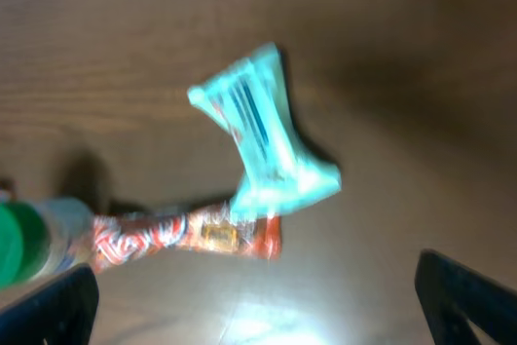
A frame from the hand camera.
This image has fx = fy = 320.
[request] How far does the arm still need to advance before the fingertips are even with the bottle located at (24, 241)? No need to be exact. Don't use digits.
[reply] one hundred eighteen millimetres
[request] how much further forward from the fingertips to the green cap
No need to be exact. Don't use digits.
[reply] one hundred twenty millimetres
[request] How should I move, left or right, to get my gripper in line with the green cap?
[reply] left
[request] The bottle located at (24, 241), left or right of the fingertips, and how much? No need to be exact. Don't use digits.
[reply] left: one hundred sixty-nine millimetres
